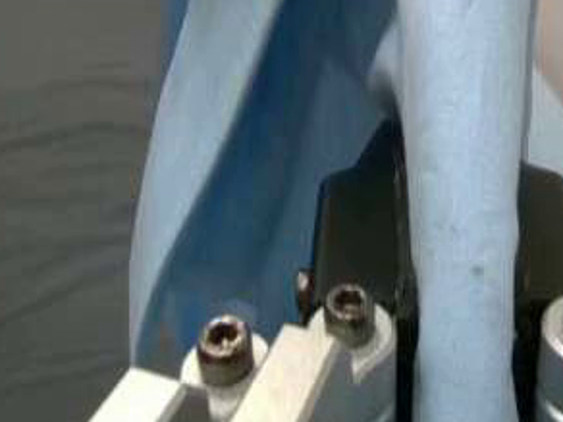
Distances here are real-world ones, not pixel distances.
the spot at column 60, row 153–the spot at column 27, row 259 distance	6.6 in
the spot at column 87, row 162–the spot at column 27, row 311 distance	8.8 in
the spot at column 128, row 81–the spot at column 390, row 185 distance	41.0 in
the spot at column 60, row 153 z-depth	38.5 in
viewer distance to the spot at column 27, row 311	31.6 in
